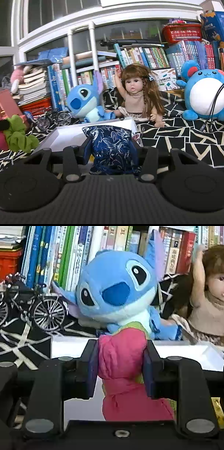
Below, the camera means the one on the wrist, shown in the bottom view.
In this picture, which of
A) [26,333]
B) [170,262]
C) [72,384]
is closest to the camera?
[72,384]

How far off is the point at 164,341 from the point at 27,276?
0.985ft

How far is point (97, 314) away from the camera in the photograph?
0.486m

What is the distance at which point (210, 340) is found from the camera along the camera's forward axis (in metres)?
0.560

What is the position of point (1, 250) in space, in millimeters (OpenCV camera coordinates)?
(-208, -155, 465)

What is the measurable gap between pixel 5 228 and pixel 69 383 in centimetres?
45.5

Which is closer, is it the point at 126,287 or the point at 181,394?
the point at 181,394

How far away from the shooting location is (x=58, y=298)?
0.527 m

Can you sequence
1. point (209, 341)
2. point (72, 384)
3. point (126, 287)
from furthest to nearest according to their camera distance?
point (209, 341)
point (126, 287)
point (72, 384)

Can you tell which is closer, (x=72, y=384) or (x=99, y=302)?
(x=72, y=384)

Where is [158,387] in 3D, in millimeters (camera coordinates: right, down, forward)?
(17, 19, 103)

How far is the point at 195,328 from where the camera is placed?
561 mm

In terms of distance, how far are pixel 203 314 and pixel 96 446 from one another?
52.8 centimetres

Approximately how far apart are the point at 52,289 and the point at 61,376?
476mm

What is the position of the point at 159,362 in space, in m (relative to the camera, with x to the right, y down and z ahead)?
(0.019, 0.010, 0.108)

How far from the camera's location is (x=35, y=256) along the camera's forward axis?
0.519 m

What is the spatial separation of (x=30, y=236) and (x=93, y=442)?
518mm

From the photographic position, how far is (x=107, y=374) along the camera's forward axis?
0.454 feet

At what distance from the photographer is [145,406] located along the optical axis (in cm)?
13.4

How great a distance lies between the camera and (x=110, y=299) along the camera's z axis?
45.9 cm

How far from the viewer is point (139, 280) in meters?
0.461

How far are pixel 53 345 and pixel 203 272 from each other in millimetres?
315

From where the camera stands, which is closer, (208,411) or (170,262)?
(208,411)
